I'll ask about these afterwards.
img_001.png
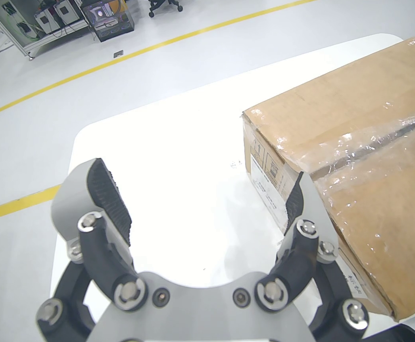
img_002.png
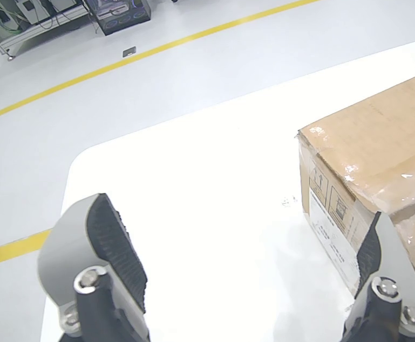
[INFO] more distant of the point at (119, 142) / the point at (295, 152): The point at (119, 142).
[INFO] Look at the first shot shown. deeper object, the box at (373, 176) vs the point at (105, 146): The point at (105, 146).
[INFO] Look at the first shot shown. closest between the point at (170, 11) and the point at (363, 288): The point at (363, 288).
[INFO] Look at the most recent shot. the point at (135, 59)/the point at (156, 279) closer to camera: The point at (156, 279).
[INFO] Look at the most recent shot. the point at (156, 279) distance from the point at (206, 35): 211.1 cm.
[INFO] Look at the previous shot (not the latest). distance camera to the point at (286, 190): 21.8 cm.
